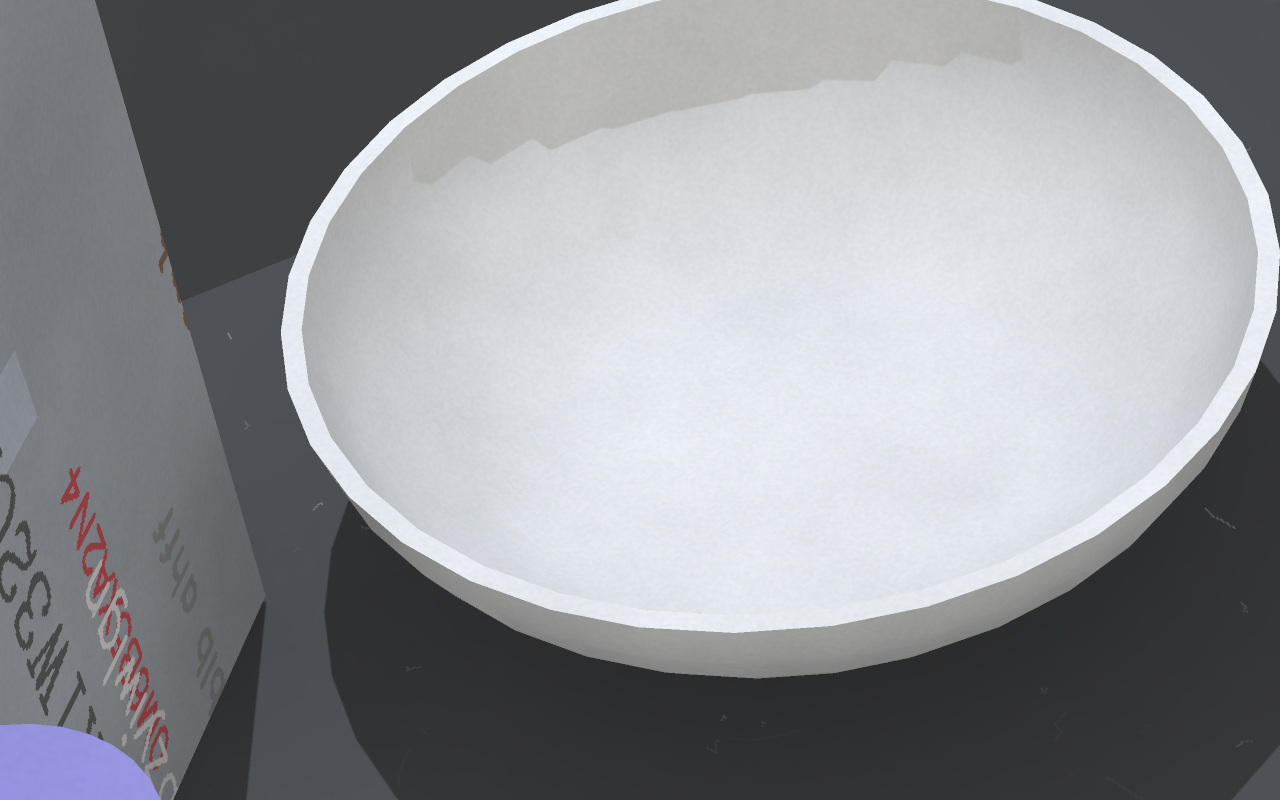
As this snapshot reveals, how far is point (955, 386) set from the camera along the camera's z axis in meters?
0.481

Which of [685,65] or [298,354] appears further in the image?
[685,65]

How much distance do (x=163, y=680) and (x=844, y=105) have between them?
14.7cm

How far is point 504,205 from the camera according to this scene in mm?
500

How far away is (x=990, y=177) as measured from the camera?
0.499 m

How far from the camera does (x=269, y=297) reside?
1.711 feet

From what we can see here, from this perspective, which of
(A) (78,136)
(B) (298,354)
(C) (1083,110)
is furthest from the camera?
(C) (1083,110)

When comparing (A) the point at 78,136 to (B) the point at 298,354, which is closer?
(A) the point at 78,136

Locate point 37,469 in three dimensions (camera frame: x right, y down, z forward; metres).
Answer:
(-0.074, 0.009, 0.394)

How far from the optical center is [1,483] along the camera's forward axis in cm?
38.5

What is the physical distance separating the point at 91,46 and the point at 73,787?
0.158 m

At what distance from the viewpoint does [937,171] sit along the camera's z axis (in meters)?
0.503

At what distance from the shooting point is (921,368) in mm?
485

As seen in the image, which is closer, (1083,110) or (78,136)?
(78,136)

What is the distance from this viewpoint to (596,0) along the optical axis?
37.11 inches

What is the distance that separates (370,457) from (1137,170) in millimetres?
123

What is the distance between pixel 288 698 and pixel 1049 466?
11.5 centimetres

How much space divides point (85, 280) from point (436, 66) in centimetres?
53.4

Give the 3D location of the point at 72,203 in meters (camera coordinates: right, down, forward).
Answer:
(-0.070, -0.024, 0.397)

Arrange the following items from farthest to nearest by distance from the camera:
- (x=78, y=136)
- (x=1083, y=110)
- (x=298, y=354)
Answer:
1. (x=1083, y=110)
2. (x=298, y=354)
3. (x=78, y=136)

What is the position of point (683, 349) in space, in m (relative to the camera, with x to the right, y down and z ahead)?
(0.007, -0.008, 0.494)

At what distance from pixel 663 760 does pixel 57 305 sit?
10.6cm

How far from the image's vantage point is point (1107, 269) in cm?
48.2
